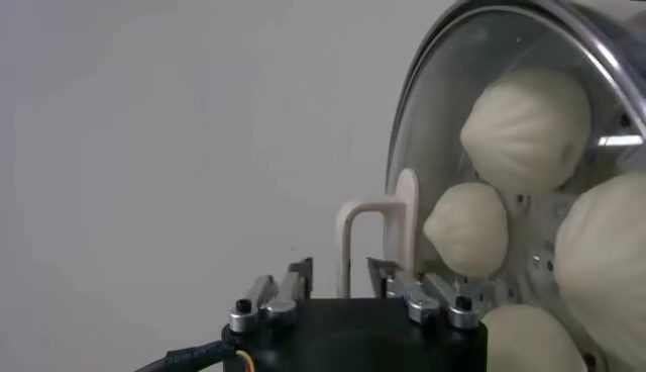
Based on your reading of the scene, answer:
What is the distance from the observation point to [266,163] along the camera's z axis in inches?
19.91

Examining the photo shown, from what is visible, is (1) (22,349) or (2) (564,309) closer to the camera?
(2) (564,309)

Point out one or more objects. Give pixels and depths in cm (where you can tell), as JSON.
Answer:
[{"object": "cream loop handle", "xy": [374, 235], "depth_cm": 52.7}, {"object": "round glass lid", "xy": [424, 111]}]

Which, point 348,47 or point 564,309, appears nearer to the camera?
point 564,309

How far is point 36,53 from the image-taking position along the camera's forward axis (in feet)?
1.559

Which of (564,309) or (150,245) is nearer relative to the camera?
(564,309)

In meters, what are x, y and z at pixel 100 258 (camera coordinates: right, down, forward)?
(-0.351, 0.107, 0.511)

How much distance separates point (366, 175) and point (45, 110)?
1.597ft

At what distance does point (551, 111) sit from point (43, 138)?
62.4cm

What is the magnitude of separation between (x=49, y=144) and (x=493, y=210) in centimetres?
59.4

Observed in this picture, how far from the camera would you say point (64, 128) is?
48.7 centimetres

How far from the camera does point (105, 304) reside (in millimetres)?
520

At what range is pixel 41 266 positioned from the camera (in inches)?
19.98

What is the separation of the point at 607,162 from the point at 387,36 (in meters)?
0.393

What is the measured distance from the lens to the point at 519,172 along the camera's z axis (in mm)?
189

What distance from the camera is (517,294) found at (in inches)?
9.43

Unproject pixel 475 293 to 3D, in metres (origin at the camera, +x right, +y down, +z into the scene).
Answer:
(0.134, 0.093, 0.295)

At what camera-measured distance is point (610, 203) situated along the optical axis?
0.124m
